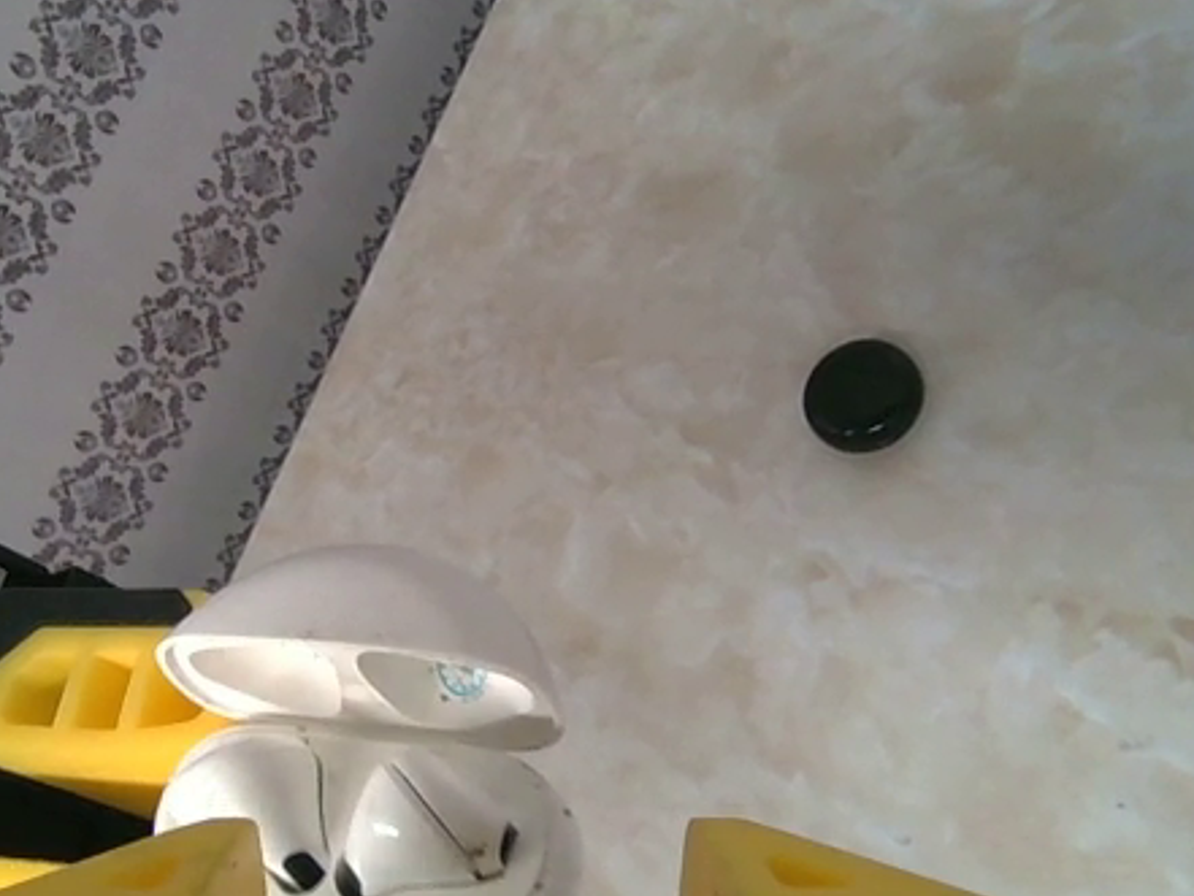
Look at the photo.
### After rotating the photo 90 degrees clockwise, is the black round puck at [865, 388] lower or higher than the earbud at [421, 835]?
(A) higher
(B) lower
(B) lower

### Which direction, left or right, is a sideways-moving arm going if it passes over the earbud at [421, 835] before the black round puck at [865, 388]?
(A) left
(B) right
(B) right

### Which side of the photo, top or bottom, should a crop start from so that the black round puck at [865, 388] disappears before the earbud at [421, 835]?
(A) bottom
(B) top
(B) top

